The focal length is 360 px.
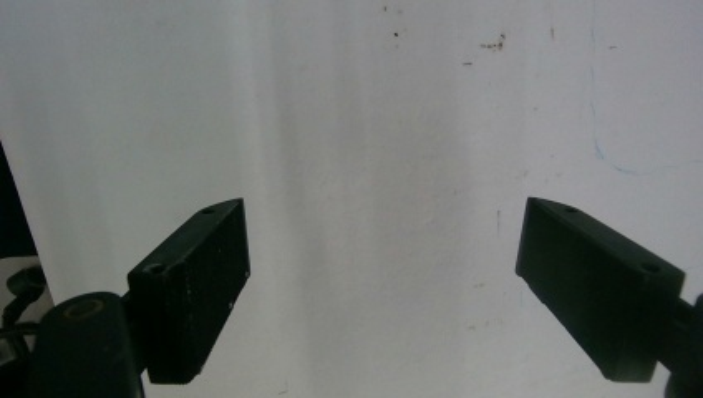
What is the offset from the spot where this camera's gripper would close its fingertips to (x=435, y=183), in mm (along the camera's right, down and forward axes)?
(37, -15, 85)

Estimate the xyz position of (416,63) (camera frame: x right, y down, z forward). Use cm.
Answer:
(3.4, -6.9, 18.4)

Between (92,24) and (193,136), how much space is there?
63 mm

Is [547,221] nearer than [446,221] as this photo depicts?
Yes

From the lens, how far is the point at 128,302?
0.066 meters

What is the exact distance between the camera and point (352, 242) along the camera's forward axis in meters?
0.196

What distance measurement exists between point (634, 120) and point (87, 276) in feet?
1.027

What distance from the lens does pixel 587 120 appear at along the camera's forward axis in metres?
0.207

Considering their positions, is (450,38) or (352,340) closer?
(450,38)

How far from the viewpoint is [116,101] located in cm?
16.6

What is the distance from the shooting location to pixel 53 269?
0.174 metres

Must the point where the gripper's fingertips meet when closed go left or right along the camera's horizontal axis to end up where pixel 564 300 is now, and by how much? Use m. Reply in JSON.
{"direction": "right", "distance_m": 0.041}

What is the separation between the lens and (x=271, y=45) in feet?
0.563

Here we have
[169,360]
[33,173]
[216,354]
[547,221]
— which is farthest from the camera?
[216,354]

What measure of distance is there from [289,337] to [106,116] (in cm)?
14.4

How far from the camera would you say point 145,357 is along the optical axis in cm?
6.8

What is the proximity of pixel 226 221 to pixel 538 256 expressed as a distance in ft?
0.264

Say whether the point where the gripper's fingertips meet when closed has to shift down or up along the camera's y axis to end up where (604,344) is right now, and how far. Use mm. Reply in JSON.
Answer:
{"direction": "down", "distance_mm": 23}

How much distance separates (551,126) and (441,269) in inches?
4.03

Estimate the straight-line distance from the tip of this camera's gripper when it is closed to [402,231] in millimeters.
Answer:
90

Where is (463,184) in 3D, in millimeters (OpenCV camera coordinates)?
(63, -8, 201)

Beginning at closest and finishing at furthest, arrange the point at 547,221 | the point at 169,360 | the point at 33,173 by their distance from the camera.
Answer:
the point at 169,360 → the point at 547,221 → the point at 33,173

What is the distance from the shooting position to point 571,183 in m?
0.213

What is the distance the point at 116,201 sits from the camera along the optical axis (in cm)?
17.3

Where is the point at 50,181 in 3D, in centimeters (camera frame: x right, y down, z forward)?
(-14.0, -0.8, 16.7)

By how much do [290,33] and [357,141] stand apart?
6.1 centimetres
